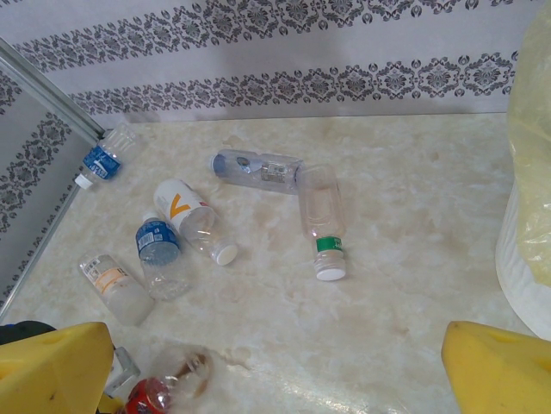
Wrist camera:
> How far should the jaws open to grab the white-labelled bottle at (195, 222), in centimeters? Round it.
I'd put it at 6 cm.
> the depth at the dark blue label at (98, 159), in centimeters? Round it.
I'd say 71 cm.
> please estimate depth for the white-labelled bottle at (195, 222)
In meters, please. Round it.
It's roughly 0.53 m from the lens.
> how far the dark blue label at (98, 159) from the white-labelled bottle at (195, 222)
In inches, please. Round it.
Estimated: 13 in.
